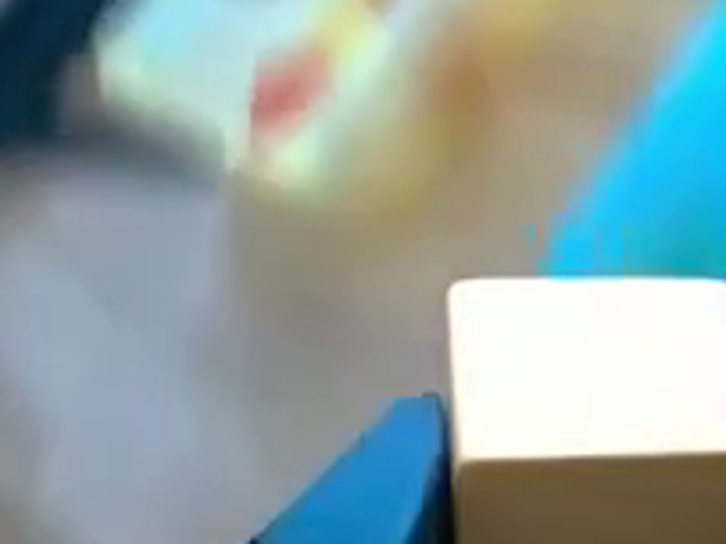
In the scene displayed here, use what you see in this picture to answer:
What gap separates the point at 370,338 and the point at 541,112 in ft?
0.33

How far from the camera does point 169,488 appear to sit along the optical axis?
42.0 centimetres

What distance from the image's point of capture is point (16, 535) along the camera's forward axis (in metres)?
0.45

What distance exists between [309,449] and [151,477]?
68 mm

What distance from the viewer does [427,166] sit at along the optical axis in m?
0.42

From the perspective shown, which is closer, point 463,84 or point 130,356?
point 463,84

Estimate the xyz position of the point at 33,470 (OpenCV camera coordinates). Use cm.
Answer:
(-12.4, 7.6, 46.6)

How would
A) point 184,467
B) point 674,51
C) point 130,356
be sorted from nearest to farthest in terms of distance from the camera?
point 674,51 → point 184,467 → point 130,356

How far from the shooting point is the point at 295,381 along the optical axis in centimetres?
41.2

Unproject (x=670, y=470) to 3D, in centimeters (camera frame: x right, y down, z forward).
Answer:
(2.2, 1.4, 8.3)

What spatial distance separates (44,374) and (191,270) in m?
0.08

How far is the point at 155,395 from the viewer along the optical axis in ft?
1.47

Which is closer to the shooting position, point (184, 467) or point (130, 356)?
point (184, 467)

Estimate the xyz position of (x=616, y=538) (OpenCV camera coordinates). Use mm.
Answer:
(19, 20, 85)

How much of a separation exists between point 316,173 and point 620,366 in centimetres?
29.5

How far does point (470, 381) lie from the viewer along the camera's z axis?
94mm

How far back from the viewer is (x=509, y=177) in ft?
1.33

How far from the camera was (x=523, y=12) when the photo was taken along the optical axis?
1.388ft

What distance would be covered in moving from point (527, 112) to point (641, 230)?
0.388ft

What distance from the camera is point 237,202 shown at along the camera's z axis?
0.48 meters

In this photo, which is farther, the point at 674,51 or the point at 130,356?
the point at 130,356

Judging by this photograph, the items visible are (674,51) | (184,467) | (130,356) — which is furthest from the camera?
(130,356)
